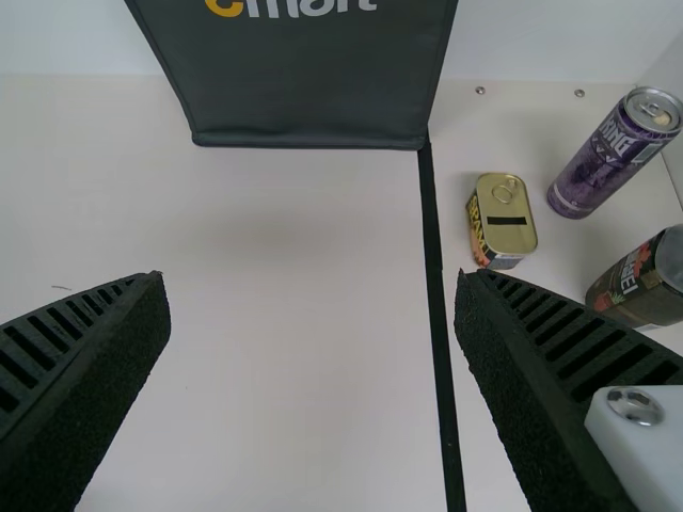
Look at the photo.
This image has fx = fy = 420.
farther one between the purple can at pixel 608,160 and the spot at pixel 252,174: The spot at pixel 252,174.
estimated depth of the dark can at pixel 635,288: 37.3 cm.
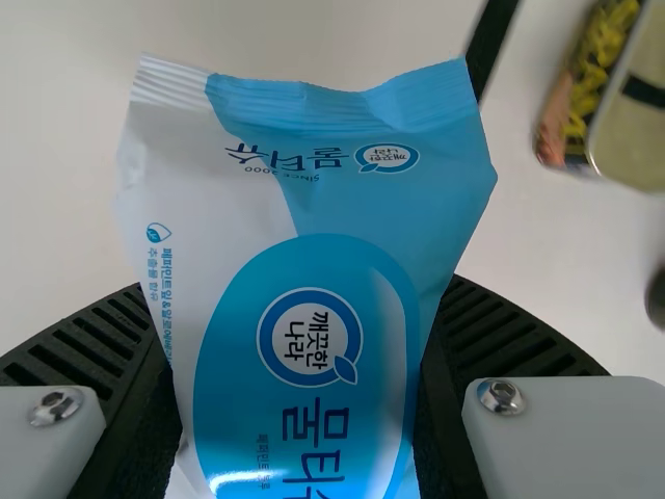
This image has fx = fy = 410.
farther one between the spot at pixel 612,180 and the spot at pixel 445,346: The spot at pixel 612,180.
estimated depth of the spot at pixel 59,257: 21.8 cm.
